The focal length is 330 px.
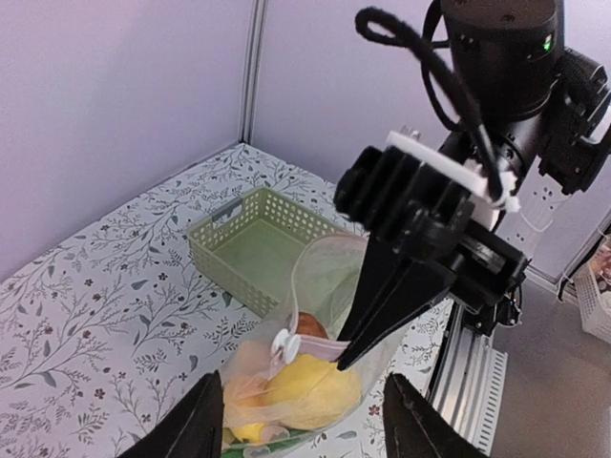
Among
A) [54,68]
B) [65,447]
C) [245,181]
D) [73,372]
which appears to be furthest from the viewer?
[245,181]

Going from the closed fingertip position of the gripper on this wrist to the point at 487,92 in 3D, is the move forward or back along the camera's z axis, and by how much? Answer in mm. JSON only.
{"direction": "forward", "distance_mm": 36}

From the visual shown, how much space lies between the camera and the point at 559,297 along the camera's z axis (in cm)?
65.3

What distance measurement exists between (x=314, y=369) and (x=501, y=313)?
22.56 inches

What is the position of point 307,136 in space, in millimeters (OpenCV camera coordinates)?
(16, -247, 891)

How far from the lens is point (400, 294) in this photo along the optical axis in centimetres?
15.0

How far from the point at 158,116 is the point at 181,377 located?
1.802 ft

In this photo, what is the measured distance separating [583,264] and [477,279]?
2.563 feet

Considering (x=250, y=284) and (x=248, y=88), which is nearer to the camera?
(x=250, y=284)

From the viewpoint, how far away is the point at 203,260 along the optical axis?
1.717ft

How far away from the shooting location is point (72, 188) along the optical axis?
534 millimetres

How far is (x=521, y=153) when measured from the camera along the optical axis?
15.0 cm

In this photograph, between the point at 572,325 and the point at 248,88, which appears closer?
the point at 572,325

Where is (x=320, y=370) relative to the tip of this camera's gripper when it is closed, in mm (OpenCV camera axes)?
(11, 41, 100)

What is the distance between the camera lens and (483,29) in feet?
0.339

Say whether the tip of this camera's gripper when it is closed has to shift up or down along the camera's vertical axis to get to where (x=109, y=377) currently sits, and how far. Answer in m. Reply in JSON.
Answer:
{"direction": "down", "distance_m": 0.168}

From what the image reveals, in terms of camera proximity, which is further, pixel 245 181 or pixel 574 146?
pixel 245 181

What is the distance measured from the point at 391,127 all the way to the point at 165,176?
57.7cm

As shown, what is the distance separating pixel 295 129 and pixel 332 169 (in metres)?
0.156

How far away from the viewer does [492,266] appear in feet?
0.449

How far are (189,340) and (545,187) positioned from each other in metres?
0.579

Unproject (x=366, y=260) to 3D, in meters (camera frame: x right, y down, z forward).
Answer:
(0.032, 0.018, 0.162)

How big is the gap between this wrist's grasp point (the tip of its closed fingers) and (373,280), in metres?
0.077

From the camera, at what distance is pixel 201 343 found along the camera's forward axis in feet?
1.498

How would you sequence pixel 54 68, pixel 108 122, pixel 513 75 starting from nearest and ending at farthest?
1. pixel 513 75
2. pixel 54 68
3. pixel 108 122

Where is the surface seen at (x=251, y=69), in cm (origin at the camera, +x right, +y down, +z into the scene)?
(-14.4, -44.3, 84.8)

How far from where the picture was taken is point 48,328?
1.318 feet
